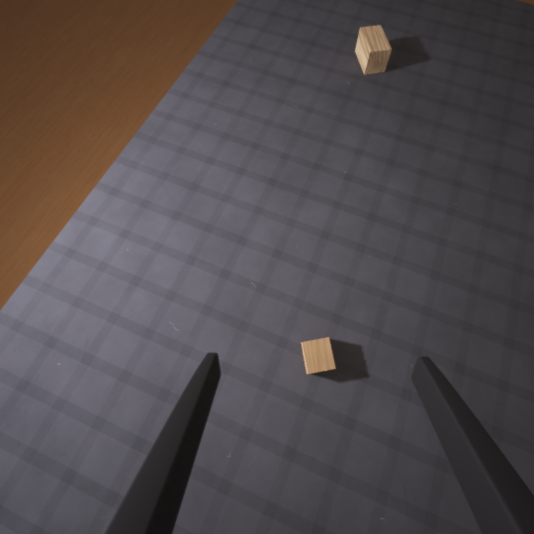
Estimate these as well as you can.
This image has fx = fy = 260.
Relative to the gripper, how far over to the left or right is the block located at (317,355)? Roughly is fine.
right 0.01 m
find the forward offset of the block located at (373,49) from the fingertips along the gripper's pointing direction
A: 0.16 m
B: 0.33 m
B
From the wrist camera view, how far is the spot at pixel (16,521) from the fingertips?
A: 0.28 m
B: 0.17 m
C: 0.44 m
A
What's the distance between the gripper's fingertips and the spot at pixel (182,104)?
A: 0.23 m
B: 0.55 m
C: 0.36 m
C
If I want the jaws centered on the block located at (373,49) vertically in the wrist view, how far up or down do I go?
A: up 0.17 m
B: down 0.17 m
A
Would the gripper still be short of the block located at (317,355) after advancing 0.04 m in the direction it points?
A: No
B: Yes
B
